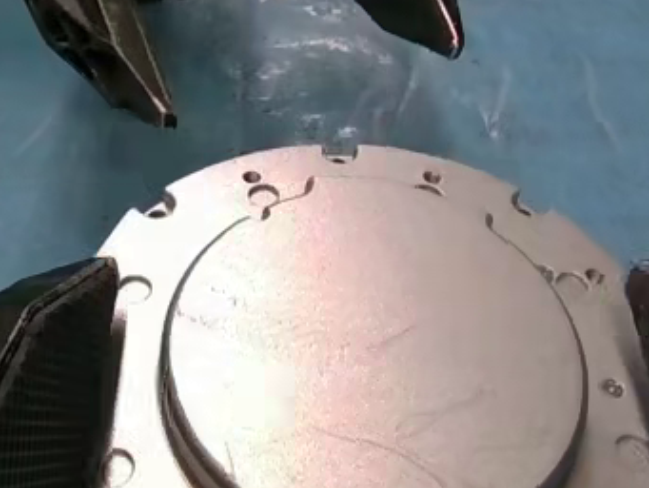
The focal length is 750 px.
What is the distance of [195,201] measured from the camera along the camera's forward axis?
0.366ft

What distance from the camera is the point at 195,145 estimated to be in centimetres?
21.8

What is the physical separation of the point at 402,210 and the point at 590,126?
13.3 cm

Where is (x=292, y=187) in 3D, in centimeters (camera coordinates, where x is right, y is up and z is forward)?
(-0.5, 0.8, 11.4)

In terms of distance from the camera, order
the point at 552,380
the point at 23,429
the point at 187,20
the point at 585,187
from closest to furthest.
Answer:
the point at 23,429 < the point at 552,380 < the point at 585,187 < the point at 187,20

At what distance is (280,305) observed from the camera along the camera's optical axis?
93 millimetres

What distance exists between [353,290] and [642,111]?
16.2 centimetres

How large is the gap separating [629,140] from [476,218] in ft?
0.418

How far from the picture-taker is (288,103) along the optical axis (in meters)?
0.232

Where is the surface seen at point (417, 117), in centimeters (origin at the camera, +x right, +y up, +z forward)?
(2.8, 3.8, 22.5)

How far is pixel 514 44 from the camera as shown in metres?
0.254

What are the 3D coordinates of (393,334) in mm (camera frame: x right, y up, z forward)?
(8, -11, 92)

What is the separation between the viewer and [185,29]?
0.266 meters

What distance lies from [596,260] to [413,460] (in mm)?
47

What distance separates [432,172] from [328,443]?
0.053m

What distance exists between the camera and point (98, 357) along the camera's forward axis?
0.090 metres

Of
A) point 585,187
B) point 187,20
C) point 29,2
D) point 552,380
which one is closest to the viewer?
point 552,380

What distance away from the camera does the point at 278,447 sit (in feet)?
0.264

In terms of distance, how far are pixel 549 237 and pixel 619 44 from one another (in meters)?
0.167

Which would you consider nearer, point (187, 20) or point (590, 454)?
point (590, 454)

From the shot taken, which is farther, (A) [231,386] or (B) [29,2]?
(B) [29,2]

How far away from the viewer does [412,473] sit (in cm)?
8.0

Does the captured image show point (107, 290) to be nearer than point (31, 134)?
Yes
